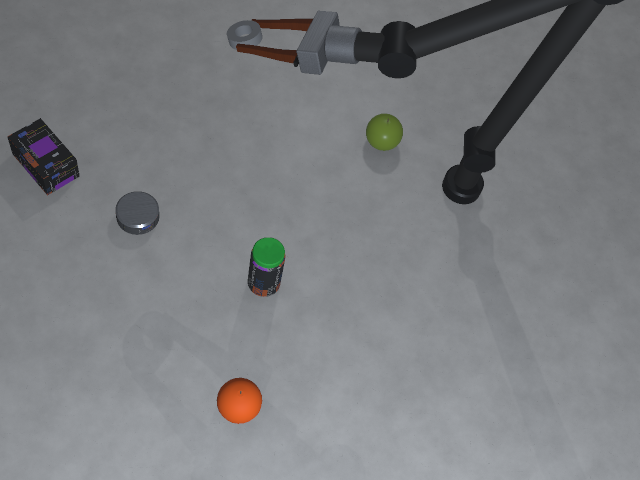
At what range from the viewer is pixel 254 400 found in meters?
1.603

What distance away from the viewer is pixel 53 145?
181.5 cm

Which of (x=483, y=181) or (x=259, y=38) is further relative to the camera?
(x=483, y=181)

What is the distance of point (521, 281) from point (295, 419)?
557 millimetres

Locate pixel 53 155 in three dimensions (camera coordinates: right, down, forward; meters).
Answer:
(-0.528, -0.167, 1.803)

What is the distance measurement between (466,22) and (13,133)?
3.043 ft

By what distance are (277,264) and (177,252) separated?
0.243m

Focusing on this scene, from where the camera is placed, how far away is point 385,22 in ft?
7.135

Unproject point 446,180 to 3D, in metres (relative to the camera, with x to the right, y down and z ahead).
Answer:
(0.268, -0.126, 1.930)

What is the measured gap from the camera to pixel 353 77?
2.079 metres

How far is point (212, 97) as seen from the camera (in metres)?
2.002

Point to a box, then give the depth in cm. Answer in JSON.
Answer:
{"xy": [44, 156], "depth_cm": 180.0}

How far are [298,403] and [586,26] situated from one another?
32.62 inches

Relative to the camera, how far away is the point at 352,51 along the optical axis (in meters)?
1.529

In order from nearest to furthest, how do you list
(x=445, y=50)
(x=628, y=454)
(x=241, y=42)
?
(x=241, y=42) → (x=628, y=454) → (x=445, y=50)

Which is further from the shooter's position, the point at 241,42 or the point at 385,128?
the point at 385,128

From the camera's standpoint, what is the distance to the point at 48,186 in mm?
1808

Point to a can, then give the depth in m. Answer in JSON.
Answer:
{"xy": [137, 213], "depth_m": 1.795}

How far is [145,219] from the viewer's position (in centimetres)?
179.1
